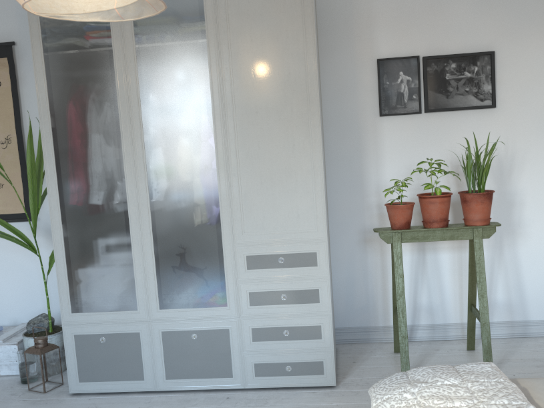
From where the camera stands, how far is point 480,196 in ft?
10.0

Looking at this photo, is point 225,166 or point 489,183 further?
point 489,183

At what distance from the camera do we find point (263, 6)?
2.89m

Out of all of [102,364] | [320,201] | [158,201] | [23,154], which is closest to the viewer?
[320,201]

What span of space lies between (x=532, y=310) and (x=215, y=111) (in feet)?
7.55

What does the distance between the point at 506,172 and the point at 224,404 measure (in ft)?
6.98

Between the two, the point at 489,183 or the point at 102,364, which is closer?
the point at 102,364

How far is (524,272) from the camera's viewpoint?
3602mm

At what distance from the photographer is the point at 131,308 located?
18.9ft

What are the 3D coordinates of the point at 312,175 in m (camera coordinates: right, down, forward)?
(0.20, -0.14, 2.94)

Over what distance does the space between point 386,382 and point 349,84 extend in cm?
230

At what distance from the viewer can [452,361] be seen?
129 inches

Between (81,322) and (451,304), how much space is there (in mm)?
2197

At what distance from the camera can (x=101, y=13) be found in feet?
4.88

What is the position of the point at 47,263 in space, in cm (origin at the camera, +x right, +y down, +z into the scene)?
(-148, 39, 392)

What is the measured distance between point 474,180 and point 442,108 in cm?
57

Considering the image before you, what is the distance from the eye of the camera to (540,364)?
10.3 ft

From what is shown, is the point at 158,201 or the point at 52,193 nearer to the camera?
the point at 52,193

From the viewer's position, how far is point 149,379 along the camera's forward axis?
314cm

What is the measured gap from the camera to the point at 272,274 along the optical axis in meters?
3.01

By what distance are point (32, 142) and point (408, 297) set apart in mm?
2426

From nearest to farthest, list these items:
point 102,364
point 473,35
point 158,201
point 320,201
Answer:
point 320,201
point 102,364
point 473,35
point 158,201

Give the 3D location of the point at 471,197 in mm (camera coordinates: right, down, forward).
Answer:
(1044, -31, 3073)
